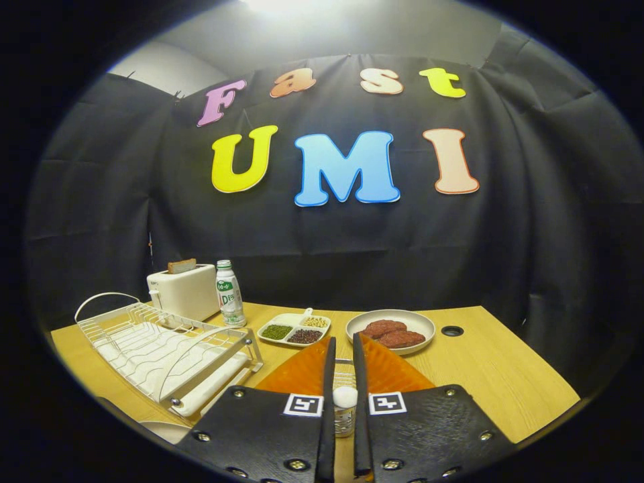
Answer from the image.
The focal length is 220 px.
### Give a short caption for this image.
Gripper over a table of kitchen items

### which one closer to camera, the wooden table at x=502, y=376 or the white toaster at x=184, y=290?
The wooden table

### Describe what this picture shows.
A fisheye view past a gripper's two jaws shows a table with a dish rack, a toaster, a bottle, a divided dish and a plate of reddish-brown food, in front of a black curtain with colorful letters.

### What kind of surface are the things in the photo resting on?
A light wooden table

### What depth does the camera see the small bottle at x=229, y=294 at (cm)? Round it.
About 49 cm

